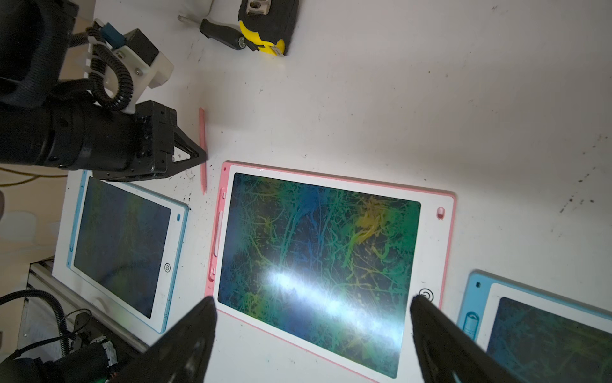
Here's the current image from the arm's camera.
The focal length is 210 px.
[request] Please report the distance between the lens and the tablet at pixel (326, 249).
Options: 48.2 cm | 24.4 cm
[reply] 24.4 cm
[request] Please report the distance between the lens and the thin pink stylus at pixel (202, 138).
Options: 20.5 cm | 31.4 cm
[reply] 31.4 cm
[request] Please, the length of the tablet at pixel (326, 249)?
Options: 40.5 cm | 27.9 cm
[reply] 27.9 cm
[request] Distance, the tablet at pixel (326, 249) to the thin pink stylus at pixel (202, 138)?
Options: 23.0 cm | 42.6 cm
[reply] 23.0 cm
